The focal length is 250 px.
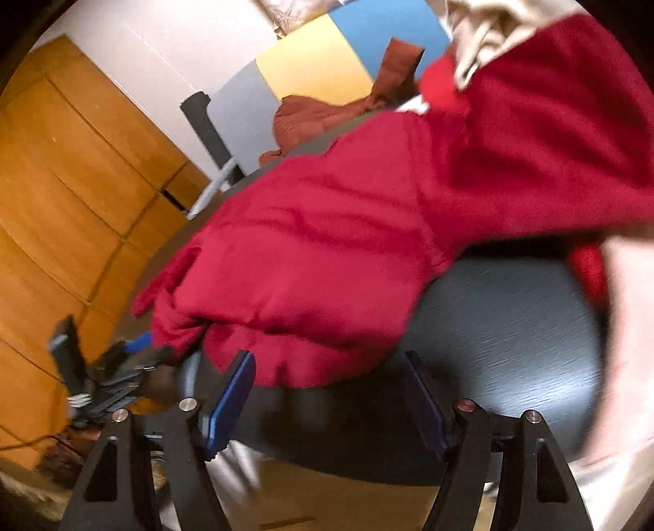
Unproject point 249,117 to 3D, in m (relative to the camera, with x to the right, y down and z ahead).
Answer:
(-0.346, -0.769, 0.925)

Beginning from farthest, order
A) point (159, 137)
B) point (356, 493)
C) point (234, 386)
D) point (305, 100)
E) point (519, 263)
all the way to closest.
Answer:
point (159, 137) → point (305, 100) → point (519, 263) → point (356, 493) → point (234, 386)

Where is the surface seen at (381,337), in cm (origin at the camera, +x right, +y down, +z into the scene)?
(3.4, 3.2, 15.0)

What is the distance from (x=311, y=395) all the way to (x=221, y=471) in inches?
4.70

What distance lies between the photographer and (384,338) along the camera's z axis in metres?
0.15

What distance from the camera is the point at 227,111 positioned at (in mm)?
925

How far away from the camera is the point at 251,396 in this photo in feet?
0.64

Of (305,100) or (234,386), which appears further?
(305,100)

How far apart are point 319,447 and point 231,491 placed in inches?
3.93

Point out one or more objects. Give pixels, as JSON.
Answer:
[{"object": "sweatshirt", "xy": [327, 253]}]

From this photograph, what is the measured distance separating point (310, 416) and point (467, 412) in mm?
118

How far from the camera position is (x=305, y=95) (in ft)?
2.66

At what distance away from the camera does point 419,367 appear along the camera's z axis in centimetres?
9.5

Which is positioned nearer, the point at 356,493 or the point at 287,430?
the point at 356,493

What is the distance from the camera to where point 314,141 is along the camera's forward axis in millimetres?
478

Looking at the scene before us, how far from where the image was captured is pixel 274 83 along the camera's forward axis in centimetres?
79.2

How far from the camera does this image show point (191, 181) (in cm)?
140.2
